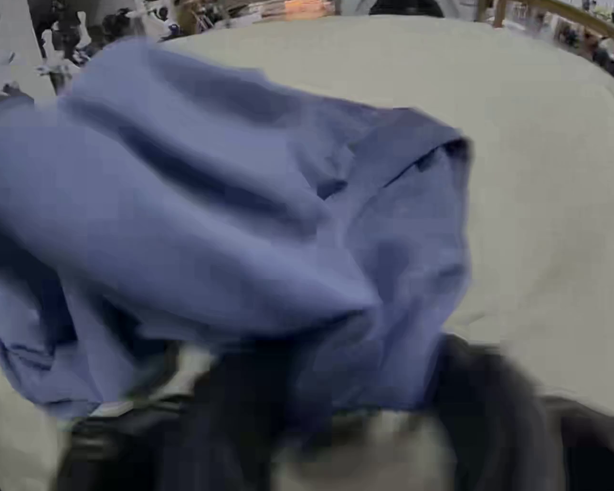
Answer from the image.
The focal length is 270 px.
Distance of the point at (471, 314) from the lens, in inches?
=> 4.1 in
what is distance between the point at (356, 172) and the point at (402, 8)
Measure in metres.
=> 1.220 m
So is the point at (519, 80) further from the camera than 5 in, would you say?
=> Yes
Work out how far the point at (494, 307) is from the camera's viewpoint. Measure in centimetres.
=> 10.3 cm
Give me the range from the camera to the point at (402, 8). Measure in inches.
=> 31.4 in
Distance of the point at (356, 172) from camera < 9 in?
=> Yes
